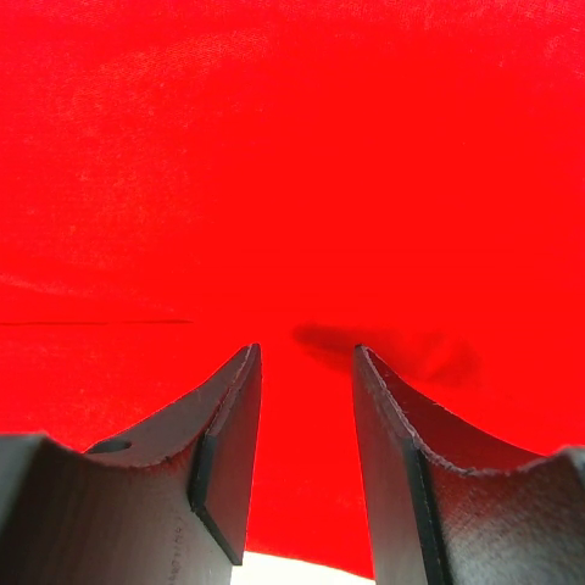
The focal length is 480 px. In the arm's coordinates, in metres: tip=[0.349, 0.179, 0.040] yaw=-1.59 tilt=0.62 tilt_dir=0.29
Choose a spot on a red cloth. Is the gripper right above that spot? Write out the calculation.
Red cloth: at (441, 183)
Spot straight below the gripper: (321, 329)
Gap right in the image ≈ 0.038 m
Gap up in the image ≈ 0.052 m
Image right, in the arm's axes = (cos(yaw), sin(yaw)) = (cos(-1.59), sin(-1.59)) = (-0.019, -1.000)
Image up, in the arm's axes = (-sin(yaw), cos(yaw)) = (1.000, -0.019)
Move = gap right × image right + gap up × image up = 0.038 × (-0.019, -1.000) + 0.052 × (1.000, -0.019) = (0.051, -0.039) m
New position = tip + move = (0.349, 0.179) + (0.051, -0.039) = (0.400, 0.140) m
Length of the move = √(0.051² + (-0.039)²) = 0.064 m
Lined up (within 0.02 m)? 0.064 ≥ 0.02, so no
